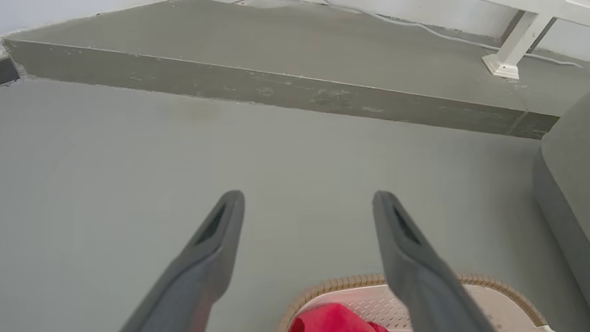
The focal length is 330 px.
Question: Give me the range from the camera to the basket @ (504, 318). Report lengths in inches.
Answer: 13.5 in

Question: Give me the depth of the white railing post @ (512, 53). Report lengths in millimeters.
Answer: 722 mm

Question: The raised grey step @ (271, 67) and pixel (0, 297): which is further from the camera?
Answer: The raised grey step @ (271, 67)

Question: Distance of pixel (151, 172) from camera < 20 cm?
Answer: No

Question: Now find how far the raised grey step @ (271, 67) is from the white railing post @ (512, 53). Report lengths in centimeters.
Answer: 54.3 cm

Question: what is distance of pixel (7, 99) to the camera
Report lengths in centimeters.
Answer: 54.0 cm

